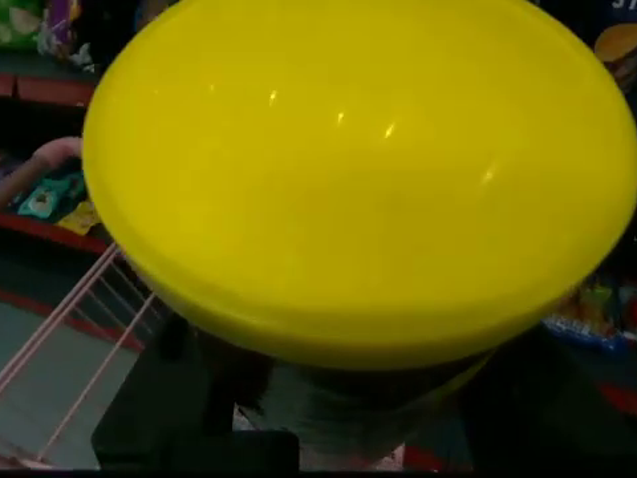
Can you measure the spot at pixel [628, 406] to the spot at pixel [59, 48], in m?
about 1.094 meters
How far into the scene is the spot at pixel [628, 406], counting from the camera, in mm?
about 674 millimeters
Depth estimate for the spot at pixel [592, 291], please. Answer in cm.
about 76.5 centimeters
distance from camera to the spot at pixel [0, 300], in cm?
about 155.3 centimeters
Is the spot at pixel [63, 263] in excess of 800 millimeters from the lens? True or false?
true
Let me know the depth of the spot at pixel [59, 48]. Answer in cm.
about 72.3 centimeters
